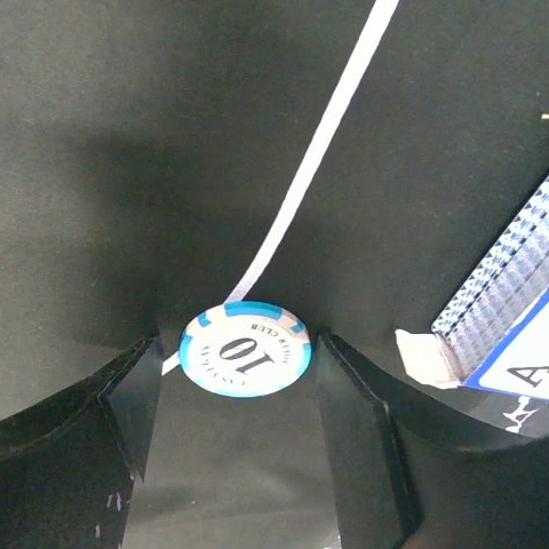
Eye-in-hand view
Tell me the width of the white blue-edged round poker chip at x=244, y=349 in the real world. [centimeters]
3.9 centimeters
